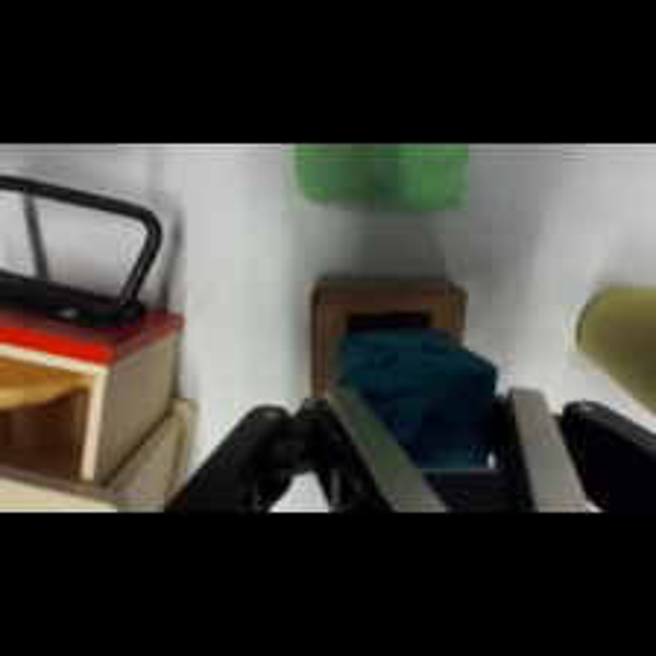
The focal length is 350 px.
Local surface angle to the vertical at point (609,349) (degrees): 7
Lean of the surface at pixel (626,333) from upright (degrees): 5
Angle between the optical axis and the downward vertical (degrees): 16
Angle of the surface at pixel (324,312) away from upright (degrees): 87
